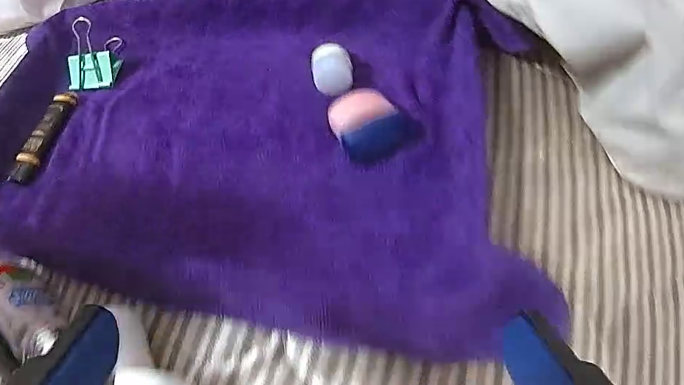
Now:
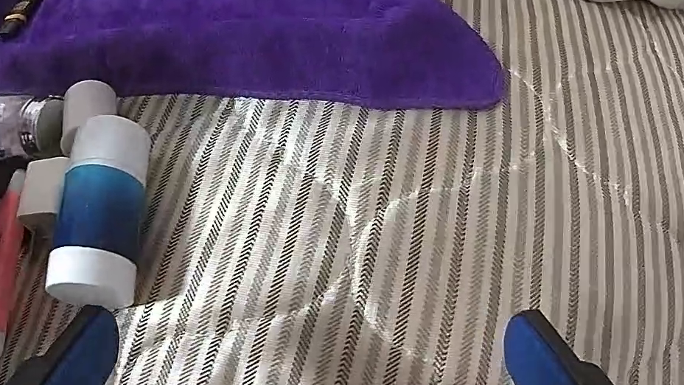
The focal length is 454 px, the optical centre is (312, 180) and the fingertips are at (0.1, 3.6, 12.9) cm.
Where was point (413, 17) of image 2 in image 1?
[494, 289]
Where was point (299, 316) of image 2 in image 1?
out of view
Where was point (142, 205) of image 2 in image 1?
out of view
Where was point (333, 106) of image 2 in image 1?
[394, 363]
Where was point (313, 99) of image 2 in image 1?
[372, 347]
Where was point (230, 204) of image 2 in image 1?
out of view
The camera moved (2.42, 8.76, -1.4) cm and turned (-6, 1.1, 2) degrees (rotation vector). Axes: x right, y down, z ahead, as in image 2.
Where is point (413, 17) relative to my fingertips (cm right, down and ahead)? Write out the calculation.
Match in image 1: (494, 289)
Lens distortion: too large to triangulate
Depth by eye: about 17.2 cm
Right of the camera: about 4.1 cm
Down from the camera: about -6.6 cm
From the fingertips = (right, down, depth) - fingertips = (4.1, -6.6, 17.2) - (0.1, 3.6, 12.9) = (4.0, -10.2, 4.3) cm
Between the fingers? no
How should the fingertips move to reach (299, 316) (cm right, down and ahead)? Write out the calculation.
Match in image 1: out of view, so can't triangulate
Depth by eye: about 15.8 cm
Right of the camera: about -0.5 cm
Down from the camera: about 4.9 cm
From the fingertips = (right, down, depth) - fingertips = (-0.5, 4.9, 15.8) - (0.1, 3.6, 12.9) = (-0.6, 1.3, 2.9) cm
Between the fingers? no
